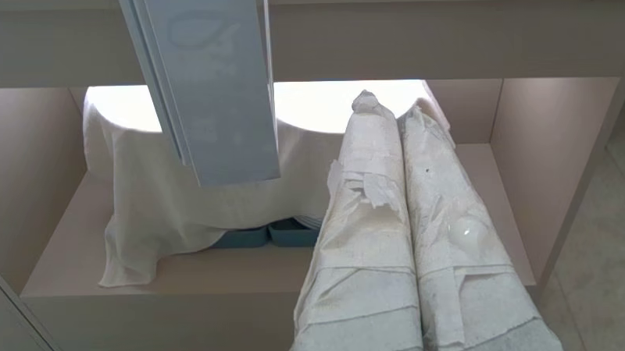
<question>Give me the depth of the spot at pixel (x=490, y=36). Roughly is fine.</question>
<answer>494 mm</answer>
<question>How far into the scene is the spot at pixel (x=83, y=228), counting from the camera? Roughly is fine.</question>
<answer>947 mm</answer>
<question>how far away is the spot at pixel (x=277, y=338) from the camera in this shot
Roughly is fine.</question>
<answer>927 mm</answer>
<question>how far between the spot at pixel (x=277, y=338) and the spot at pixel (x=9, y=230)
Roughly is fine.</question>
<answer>469 mm</answer>
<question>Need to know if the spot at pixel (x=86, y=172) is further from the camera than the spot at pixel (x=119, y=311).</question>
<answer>Yep</answer>
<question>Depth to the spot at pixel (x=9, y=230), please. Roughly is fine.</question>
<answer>836 mm</answer>
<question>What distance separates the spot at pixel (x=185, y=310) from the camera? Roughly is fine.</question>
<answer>868 mm</answer>
